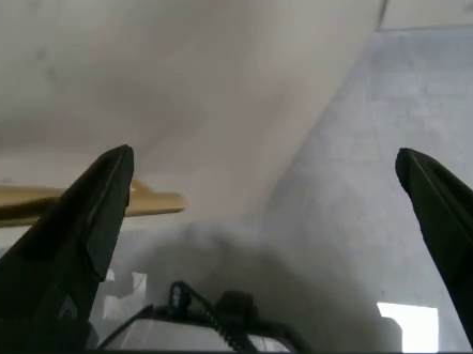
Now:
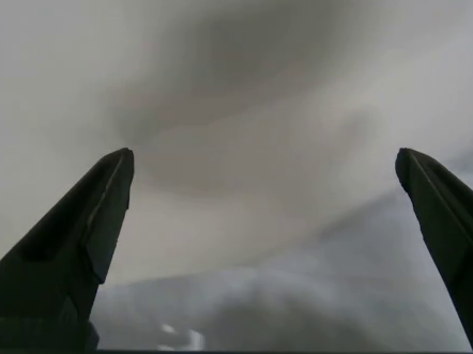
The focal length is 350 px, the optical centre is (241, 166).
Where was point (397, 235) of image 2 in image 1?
[316, 122]
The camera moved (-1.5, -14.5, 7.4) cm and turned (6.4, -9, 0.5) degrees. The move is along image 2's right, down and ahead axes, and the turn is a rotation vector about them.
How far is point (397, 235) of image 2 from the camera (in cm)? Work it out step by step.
In image 1: (316, 122)
Lens distortion: small
Without the rotation = (316, 122) rotated by (-6.4, 9, -0.5) degrees = (375, 159)
Shift in y = 159 − 235 = -76 px
Pixels from centre = 159 − 166 = -7 px
Depth = (focal length × move down − pixels from centre × move ahead) ÷ shift = (350 × (-14.5) − (-7) × 7.4) ÷ (-76) = (-5075 − (-51.8)) ÷ (-76) = -5023.2 ÷ (-76) = 66.1 cm
